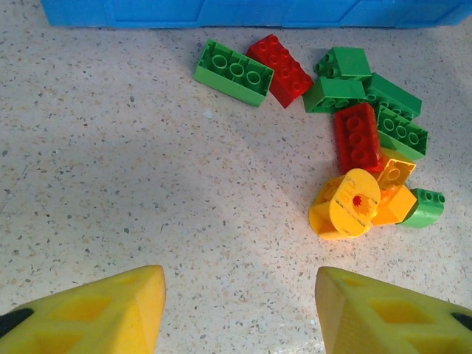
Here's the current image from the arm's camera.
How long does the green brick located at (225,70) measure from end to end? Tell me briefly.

My estimate is 6.3 centimetres.

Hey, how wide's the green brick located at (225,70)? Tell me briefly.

About 3.7 centimetres, judging by the image.

